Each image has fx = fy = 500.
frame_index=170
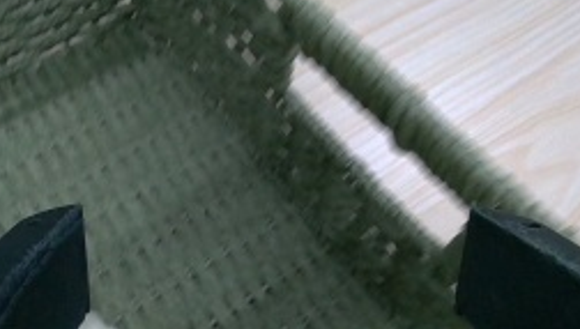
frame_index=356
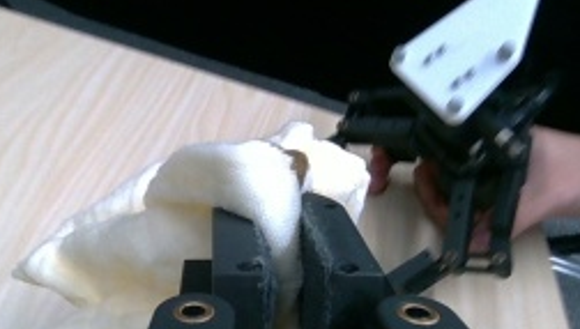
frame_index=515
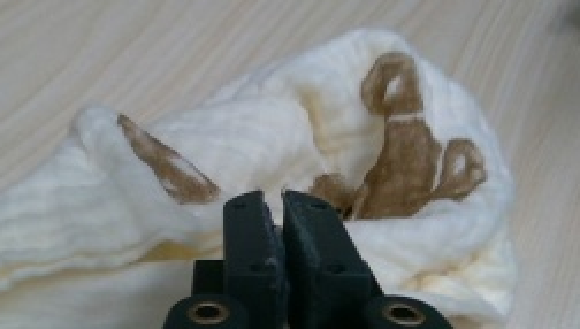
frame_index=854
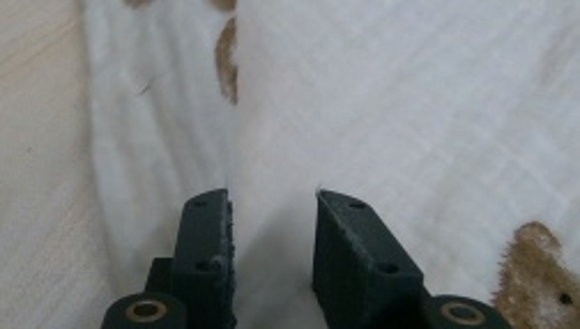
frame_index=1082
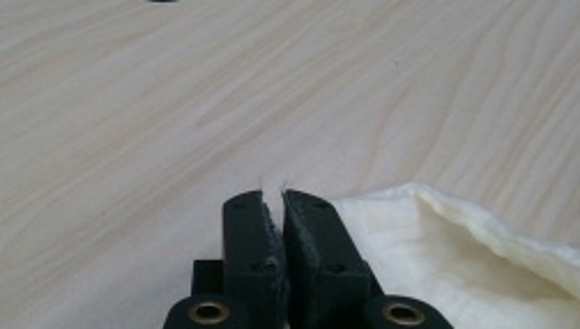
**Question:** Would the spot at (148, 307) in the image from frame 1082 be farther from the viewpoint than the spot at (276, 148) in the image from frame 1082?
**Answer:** No

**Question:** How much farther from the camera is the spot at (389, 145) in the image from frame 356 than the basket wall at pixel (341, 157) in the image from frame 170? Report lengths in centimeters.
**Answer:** 14.1 cm

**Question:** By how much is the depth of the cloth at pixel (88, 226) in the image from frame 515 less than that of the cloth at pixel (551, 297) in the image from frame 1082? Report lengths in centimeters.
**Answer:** 7.5 cm

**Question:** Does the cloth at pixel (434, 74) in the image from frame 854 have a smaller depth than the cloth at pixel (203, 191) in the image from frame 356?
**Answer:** No

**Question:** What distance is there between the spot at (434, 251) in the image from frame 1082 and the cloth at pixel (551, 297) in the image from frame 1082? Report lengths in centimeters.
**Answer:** 4.2 cm

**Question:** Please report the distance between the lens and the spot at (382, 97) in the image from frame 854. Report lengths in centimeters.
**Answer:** 13.7 cm

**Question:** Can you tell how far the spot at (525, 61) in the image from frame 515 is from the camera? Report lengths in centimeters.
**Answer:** 24.6 cm

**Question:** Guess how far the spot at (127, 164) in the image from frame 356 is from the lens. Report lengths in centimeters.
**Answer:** 32.0 cm

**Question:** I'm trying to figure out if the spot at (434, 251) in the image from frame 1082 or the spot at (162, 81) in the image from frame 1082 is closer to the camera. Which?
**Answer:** The spot at (434, 251) in the image from frame 1082

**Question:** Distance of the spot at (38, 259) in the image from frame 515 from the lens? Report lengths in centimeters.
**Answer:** 10.3 cm

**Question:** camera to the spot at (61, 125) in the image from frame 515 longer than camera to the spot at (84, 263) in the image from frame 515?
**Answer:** Yes

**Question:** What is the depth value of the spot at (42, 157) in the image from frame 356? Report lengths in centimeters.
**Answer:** 30.4 cm

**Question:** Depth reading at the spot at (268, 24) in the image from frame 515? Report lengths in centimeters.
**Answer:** 23.4 cm

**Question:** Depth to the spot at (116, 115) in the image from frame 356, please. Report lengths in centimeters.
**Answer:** 35.5 cm

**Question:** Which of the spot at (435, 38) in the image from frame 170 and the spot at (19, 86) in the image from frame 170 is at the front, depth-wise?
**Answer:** The spot at (19, 86) in the image from frame 170

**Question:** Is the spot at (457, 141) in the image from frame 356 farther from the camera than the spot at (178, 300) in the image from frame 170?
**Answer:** Yes

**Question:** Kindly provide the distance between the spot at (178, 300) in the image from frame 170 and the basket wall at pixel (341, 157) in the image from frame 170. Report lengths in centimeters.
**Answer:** 10.0 cm

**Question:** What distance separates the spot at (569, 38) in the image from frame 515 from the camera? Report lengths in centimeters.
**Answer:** 26.3 cm

